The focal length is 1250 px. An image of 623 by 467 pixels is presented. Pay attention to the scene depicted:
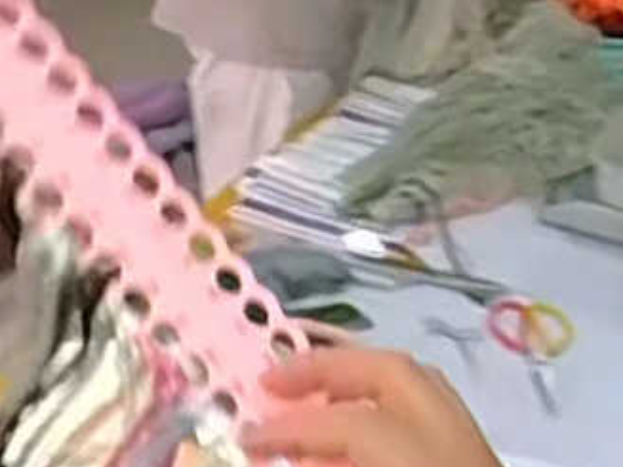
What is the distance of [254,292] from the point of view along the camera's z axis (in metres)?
0.476

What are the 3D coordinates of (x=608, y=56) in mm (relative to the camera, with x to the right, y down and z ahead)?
(539, -322, 2255)

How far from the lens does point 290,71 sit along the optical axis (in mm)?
1920

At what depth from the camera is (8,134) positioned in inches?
17.27

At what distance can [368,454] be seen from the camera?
41.1cm

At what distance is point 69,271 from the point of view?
43.2 centimetres

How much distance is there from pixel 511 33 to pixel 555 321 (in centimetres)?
81.8

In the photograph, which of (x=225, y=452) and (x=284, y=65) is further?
(x=284, y=65)

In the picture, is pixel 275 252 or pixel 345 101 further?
pixel 345 101

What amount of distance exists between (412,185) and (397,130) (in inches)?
7.60

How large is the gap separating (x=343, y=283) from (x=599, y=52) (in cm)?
86.1

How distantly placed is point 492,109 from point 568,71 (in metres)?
0.323

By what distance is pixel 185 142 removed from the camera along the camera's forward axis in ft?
7.582

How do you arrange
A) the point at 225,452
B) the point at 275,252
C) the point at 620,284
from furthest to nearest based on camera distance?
the point at 620,284 → the point at 275,252 → the point at 225,452

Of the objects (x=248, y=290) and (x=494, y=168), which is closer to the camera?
(x=248, y=290)

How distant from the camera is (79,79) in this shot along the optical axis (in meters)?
0.464

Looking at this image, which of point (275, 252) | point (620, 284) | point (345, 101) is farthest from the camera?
point (345, 101)

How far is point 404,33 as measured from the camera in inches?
89.52

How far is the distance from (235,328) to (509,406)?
111.5cm

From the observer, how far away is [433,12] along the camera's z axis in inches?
86.62

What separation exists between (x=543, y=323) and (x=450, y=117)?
0.491 m

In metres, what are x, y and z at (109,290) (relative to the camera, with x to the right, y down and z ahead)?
(-0.070, 0.020, 0.437)

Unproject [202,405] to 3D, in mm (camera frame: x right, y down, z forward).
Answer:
(-38, 60, 437)
